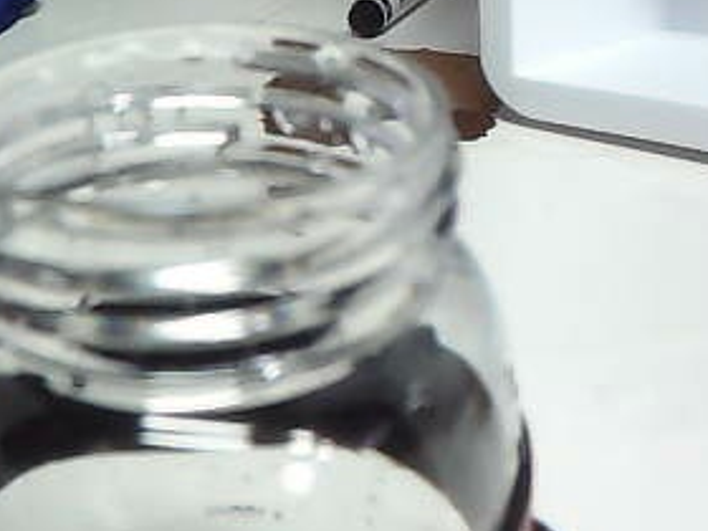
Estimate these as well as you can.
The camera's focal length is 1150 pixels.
1. What's the depth of pixel 575,193 in this frame?
Approx. 13.7 inches.
2. What's the depth of pixel 661,527 in this frame?
Approx. 9.3 inches.
3. What's the depth of the bottle @ 213,474 in this frame?
Approx. 3.5 inches.
4. What's the depth of pixel 61,398 in this frame?
Approx. 3.5 inches.
5. What's the depth of pixel 648,135 in this frame?
Approx. 14.1 inches.
